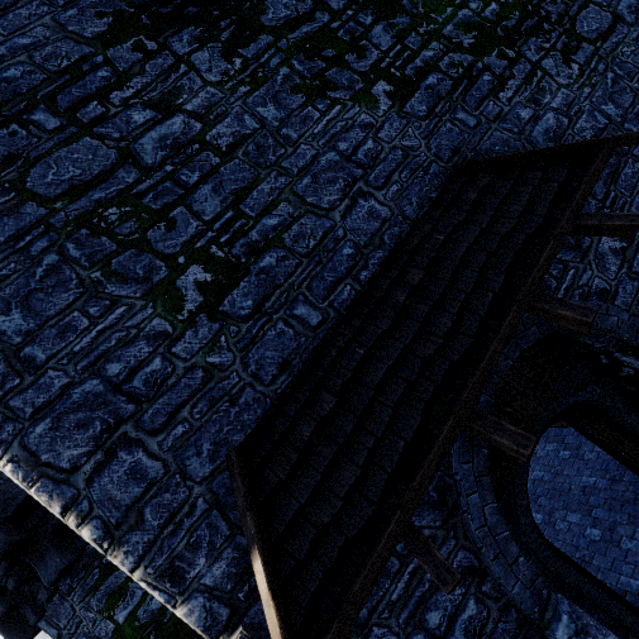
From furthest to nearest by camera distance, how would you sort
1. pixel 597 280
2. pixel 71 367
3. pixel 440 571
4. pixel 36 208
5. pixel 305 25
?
pixel 305 25, pixel 597 280, pixel 36 208, pixel 71 367, pixel 440 571

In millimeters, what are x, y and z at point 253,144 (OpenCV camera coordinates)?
(-767, -2053, 4708)

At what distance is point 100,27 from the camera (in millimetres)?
4889

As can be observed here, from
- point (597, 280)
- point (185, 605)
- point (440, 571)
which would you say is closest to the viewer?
point (440, 571)

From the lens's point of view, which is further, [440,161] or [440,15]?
[440,15]

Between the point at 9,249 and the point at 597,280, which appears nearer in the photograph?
the point at 9,249

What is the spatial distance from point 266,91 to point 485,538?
542cm

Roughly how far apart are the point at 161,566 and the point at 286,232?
10.9 ft

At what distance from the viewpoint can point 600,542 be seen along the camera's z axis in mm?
6648

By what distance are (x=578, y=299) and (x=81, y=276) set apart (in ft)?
17.9

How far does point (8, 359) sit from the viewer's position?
12.2ft

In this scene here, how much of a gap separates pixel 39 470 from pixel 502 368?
14.6ft

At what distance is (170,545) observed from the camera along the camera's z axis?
11.5 ft

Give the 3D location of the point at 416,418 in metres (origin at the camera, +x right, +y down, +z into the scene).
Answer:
(0.82, 0.82, 3.38)

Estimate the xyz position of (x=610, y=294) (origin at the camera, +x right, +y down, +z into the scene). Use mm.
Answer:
(3522, -311, 4792)

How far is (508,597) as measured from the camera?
3.70 m

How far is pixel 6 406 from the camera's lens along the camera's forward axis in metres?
3.62

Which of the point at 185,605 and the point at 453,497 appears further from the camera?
the point at 453,497

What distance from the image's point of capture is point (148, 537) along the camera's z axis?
352 cm

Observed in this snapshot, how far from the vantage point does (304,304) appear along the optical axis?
13.9ft

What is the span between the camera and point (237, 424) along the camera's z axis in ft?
12.5

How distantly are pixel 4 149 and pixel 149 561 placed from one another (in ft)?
14.2

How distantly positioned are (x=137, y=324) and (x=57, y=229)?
1.30 m
